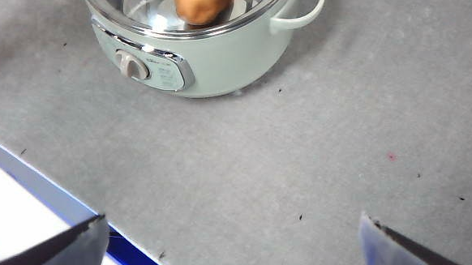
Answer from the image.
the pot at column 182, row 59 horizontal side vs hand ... Left.
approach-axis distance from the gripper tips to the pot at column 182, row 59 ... 26.3 cm.
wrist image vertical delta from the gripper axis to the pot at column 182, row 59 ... Up 2.8 cm.
